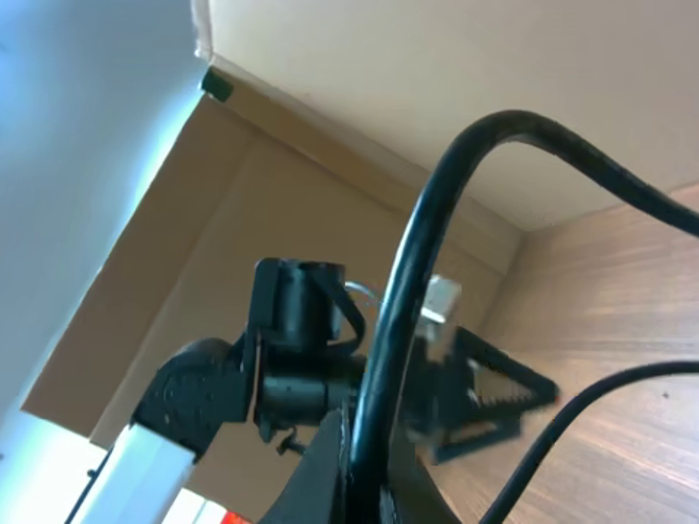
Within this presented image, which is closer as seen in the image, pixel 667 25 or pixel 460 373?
pixel 460 373

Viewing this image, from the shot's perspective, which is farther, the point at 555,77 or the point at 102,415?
the point at 102,415

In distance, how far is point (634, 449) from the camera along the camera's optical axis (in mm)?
508

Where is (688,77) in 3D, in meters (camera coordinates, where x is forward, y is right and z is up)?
(0.484, 0.359, 0.195)

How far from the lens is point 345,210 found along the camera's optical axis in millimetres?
1014

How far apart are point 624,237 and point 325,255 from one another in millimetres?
559

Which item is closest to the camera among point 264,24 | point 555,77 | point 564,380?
point 555,77

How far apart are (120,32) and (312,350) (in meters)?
2.012

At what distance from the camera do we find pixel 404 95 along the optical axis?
2.575ft

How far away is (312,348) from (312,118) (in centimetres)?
74.8

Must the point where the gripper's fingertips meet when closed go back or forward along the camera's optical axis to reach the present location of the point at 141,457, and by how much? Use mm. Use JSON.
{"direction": "forward", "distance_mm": 230}

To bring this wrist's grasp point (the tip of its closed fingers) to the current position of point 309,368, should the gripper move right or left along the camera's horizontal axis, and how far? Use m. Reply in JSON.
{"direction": "left", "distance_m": 0.032}

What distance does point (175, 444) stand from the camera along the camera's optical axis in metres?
0.326

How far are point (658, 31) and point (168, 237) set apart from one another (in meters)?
0.890

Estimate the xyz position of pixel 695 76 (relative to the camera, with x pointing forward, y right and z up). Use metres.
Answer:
(0.478, 0.362, 0.195)

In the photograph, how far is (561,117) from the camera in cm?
63.9

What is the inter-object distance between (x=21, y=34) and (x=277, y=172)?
5.116 feet

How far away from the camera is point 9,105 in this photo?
6.017ft

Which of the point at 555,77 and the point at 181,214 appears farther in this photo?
the point at 181,214

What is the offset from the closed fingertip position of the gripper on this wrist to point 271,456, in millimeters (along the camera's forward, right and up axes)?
(829, -154, -344)

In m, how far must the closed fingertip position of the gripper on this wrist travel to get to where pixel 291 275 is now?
0.259

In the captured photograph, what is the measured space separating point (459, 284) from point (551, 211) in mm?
241

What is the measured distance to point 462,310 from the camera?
3.314 feet

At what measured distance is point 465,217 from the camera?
3.358 feet

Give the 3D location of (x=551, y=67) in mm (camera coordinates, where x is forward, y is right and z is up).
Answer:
(566, 247, 238)

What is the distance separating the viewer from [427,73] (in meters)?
0.699

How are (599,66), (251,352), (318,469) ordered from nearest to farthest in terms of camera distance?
(318,469), (251,352), (599,66)
